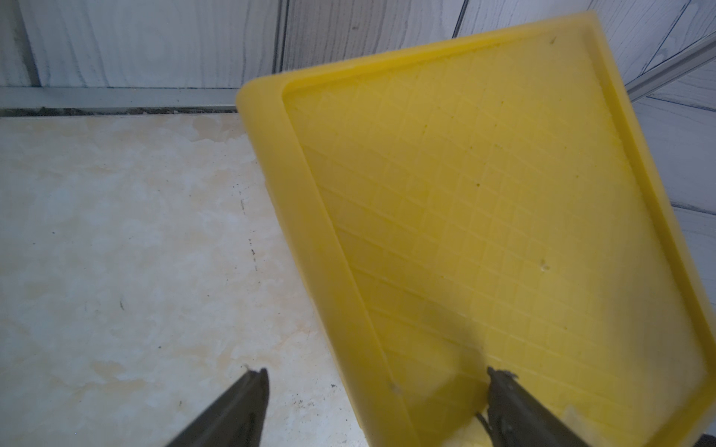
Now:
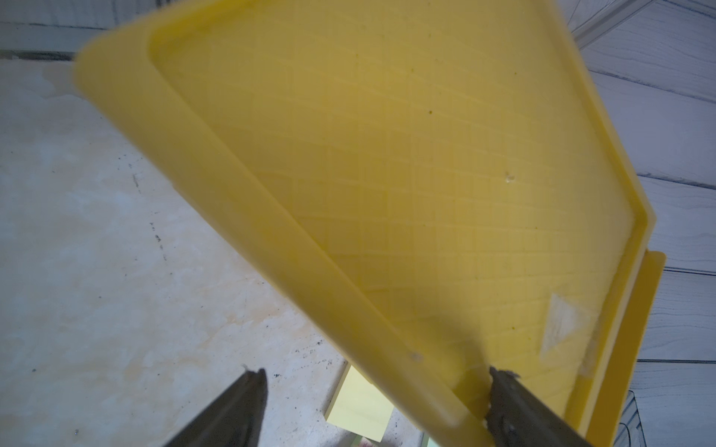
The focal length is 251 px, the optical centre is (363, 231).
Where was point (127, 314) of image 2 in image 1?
[225, 311]
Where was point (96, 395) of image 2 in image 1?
[197, 375]
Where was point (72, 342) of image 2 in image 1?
[186, 328]
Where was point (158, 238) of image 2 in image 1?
[252, 252]
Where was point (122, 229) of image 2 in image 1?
[228, 242]
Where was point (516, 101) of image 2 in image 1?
[589, 168]
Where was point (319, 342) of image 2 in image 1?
hidden
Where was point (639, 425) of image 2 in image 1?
out of view
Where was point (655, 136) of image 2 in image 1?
out of view
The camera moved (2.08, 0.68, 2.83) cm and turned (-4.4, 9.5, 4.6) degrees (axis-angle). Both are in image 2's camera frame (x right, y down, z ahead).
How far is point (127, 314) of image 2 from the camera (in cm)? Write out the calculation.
In image 1: (225, 311)
Lens distortion: small
Corrected for the turn = (225, 311) rotated by (4.4, -9.5, -4.6) degrees = (176, 311)
Disparity in x = 176 - 127 = 49 px
Pixels from centre = 176 - 363 = -187 px
Depth = (focal length * move right - pixels from centre * move ahead) / disparity = (251 * 2.08 - (-187) * 2.83) / 49 = (522.08 - (-529.21)) / 49 = 1051.29 / 49 = 21.5 cm
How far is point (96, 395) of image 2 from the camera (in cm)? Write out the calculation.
In image 1: (197, 375)
Lens distortion: small, but non-square pixels can throw off triangulation
Depth: about 20.3 cm
